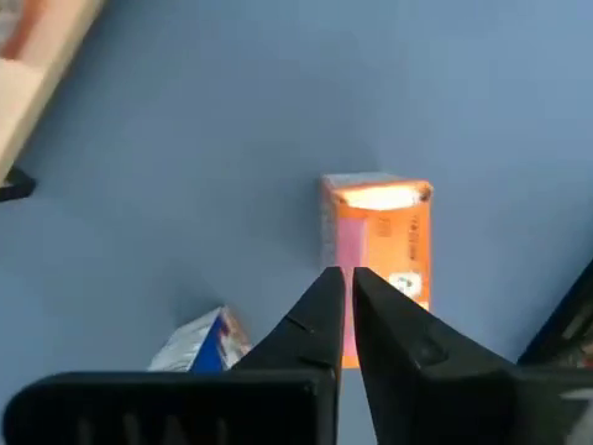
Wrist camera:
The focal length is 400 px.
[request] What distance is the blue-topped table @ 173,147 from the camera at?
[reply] Close to 10.8in.
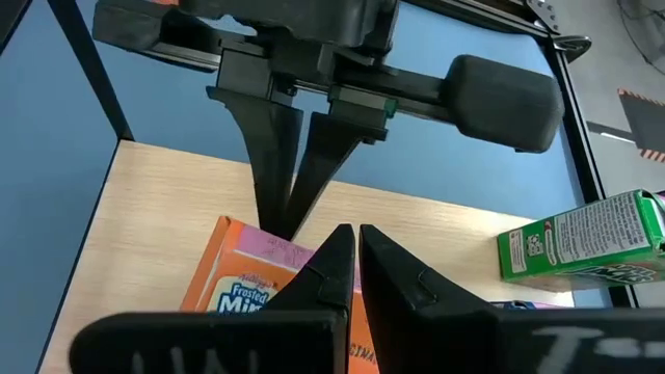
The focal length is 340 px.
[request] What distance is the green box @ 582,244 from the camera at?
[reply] Close to 9.1in.
